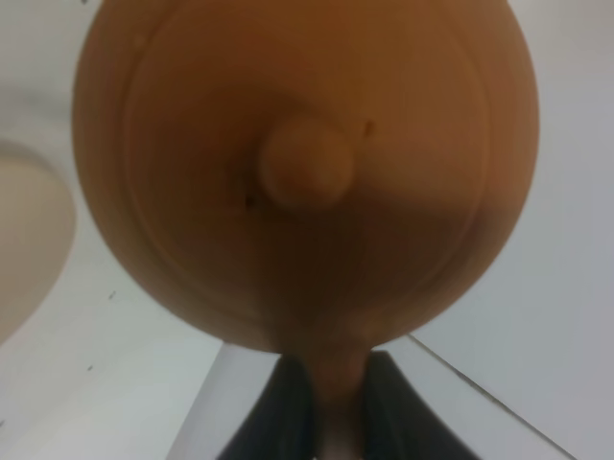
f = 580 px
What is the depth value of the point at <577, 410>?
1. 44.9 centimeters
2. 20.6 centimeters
1
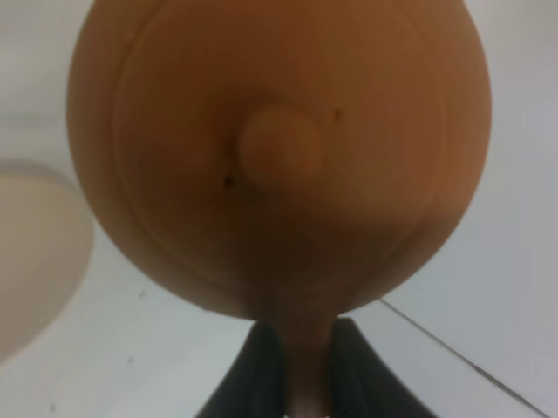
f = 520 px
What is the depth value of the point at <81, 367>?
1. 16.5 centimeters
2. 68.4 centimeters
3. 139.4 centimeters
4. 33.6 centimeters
4
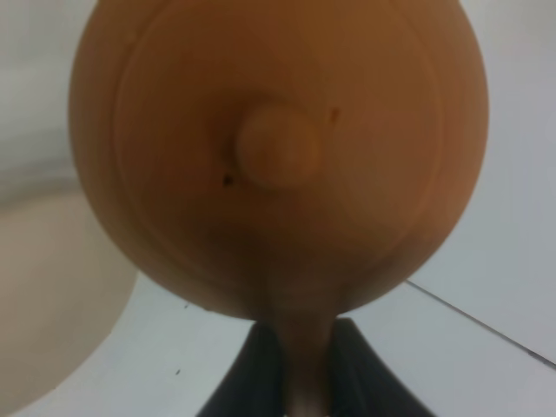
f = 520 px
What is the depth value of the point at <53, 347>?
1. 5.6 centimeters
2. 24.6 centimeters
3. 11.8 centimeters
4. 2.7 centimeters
2
